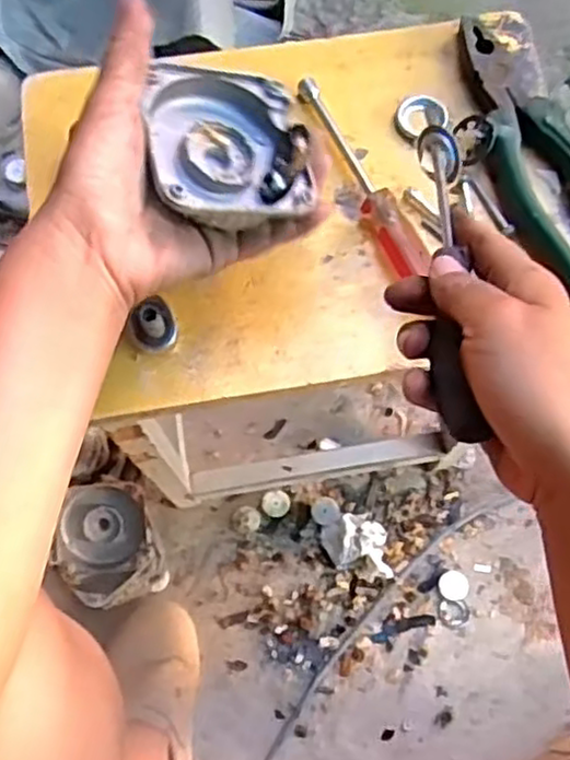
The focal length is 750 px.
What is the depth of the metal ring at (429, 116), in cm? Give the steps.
Opposite edges: (396, 130), (443, 104)
Real span ≈ 3.5 cm
Span in pixels = √((443 - 396)² + (130 - 104)²) = 54 px
Distance = focal length · real span / span in pixels = 750 · 3.5 / 54 = 48.6 cm
